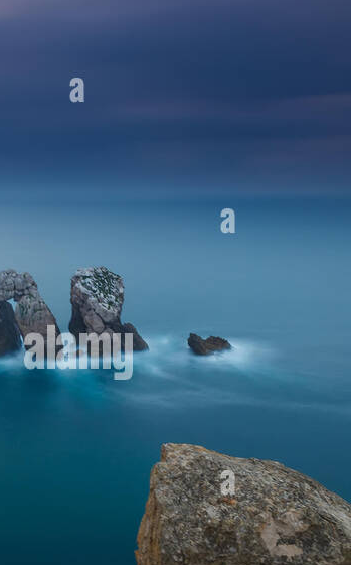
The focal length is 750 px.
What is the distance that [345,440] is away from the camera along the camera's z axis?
78355mm

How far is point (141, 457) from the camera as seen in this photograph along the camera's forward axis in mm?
67654

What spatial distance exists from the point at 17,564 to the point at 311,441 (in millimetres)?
39362

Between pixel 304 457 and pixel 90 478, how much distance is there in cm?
2191

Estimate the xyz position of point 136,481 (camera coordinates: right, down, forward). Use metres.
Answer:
(-3.25, 17.14, 62.75)

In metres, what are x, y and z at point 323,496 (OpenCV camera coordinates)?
(2.51, 3.67, 12.83)

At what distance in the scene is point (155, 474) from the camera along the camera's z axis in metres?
12.5

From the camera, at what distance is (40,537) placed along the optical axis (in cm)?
5131

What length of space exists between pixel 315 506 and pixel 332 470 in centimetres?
6015

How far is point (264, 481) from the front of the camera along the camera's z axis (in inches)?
487

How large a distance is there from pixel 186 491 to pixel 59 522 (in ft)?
148

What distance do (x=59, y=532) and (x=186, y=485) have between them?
43.9 meters

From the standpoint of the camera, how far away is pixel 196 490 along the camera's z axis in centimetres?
1199

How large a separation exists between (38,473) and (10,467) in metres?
2.91

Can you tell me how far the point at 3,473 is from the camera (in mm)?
61231

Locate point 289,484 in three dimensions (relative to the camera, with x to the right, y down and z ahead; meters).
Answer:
(1.89, 3.40, 12.49)

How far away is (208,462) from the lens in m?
12.4

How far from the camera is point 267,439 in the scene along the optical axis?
76.0 meters
